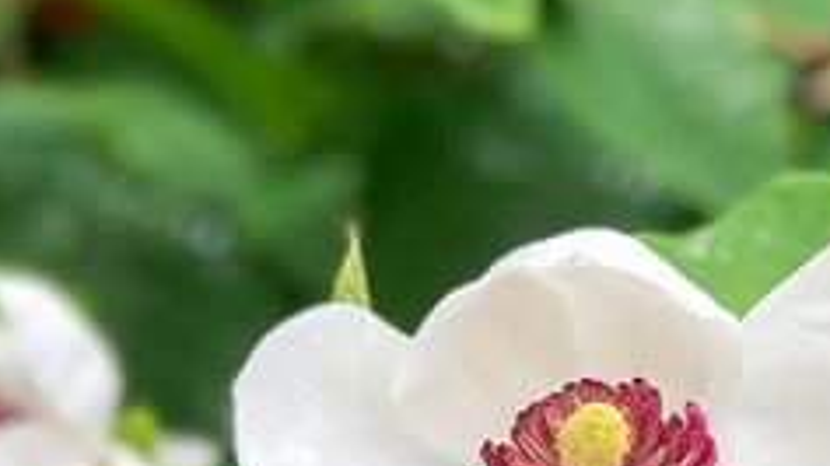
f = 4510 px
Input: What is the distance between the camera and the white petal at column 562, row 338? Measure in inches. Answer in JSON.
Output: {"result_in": 20.5}
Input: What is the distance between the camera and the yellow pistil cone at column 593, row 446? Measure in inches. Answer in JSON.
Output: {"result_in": 20.1}
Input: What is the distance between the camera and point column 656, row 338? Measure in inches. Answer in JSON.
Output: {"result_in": 20.4}
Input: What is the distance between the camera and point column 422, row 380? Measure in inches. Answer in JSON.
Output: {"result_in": 20.3}
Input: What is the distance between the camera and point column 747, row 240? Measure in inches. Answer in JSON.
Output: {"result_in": 22.8}
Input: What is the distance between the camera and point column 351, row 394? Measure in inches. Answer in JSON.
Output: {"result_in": 20.4}
